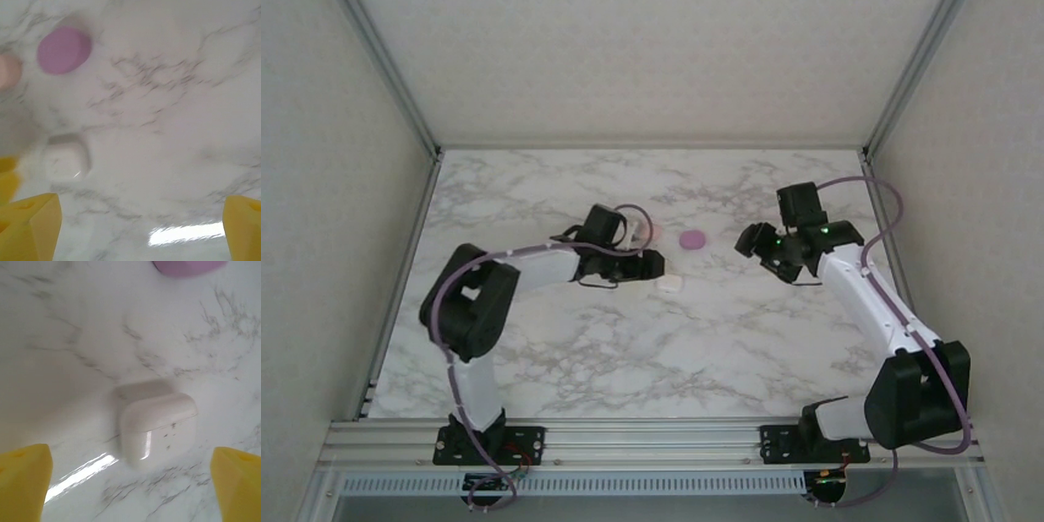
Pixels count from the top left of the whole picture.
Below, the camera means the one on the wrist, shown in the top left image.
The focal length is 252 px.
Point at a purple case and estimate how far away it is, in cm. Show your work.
Pixel: (64, 49)
Edge pixels: (40, 67), (86, 33)
Size in pixels = sqrt((86 - 40)^2 + (67 - 33)^2) = 57 px
True size ≈ 6.1 cm
Depth = focal length * true size / size in pixels = 252 * 6.1 / 57 = 27.0 cm
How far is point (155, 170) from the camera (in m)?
0.250
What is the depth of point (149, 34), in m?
0.236
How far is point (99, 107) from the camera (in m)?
0.270
